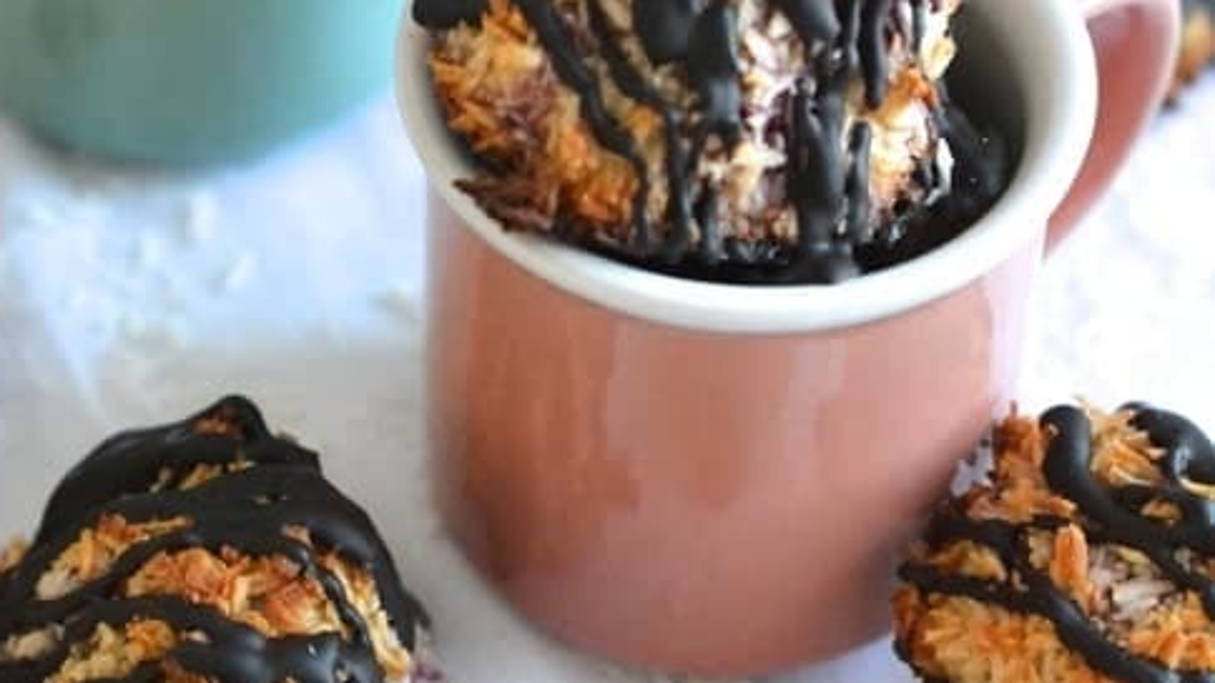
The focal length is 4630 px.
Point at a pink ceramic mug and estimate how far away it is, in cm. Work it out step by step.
Position in the image: (769, 387)
Edges: (498, 583), (1176, 3)
Size in the image = √((1176 − 498)² + (583 − 3)²) = 892 px
Actual size ≈ 8.6 cm
Distance = focal length × actual size / size in the image = 4630 × 8.6 / 892 = 44.6 cm
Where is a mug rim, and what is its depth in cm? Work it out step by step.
Position in the image: (872, 295)
Edges: (500, 254), (1093, 84)
Size in the image = √((1093 − 500)² + (254 − 84)²) = 617 px
Actual size ≈ 5.8 cm
Distance = focal length × actual size / size in the image = 4630 × 5.8 / 617 = 43.5 cm
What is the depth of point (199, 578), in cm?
43.3
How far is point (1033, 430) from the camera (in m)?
0.449
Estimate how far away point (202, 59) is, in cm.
50.2
